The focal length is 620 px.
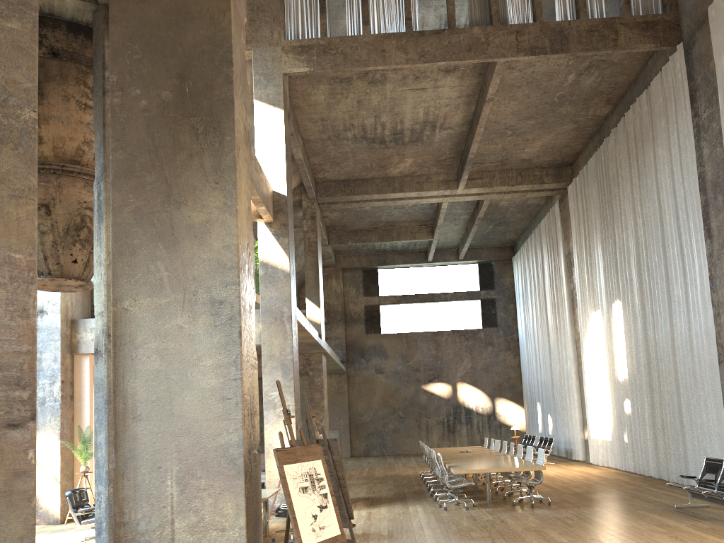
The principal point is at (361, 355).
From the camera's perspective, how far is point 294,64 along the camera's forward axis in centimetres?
1262

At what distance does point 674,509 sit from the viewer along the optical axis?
10.3 meters

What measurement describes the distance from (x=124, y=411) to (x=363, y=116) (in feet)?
41.5

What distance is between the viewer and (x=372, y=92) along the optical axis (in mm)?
14650

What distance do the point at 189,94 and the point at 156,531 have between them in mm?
3690

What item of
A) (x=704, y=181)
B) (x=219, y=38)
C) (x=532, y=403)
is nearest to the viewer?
(x=219, y=38)

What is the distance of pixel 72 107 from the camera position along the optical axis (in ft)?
23.9

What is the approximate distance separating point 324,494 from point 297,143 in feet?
41.1

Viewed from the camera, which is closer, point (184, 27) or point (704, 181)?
point (184, 27)

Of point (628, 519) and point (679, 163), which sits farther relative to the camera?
point (679, 163)

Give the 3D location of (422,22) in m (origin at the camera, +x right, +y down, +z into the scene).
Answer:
(1.84, -10.13, 18.93)

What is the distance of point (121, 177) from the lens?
5.31m

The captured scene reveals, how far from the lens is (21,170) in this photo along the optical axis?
4.70 metres

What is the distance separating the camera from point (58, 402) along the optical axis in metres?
12.1

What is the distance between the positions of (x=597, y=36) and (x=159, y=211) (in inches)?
429

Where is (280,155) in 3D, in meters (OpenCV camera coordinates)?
(-1.63, -4.00, 12.44)

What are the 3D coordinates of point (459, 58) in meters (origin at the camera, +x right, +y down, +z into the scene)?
(1.97, -5.97, 12.48)

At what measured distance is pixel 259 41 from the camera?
41.7ft

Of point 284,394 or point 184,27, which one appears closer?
point 184,27

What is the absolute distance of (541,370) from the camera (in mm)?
23977

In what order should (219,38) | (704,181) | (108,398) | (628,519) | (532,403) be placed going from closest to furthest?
(219,38)
(108,398)
(628,519)
(704,181)
(532,403)

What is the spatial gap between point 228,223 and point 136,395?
5.31 feet

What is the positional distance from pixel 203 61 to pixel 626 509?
935cm
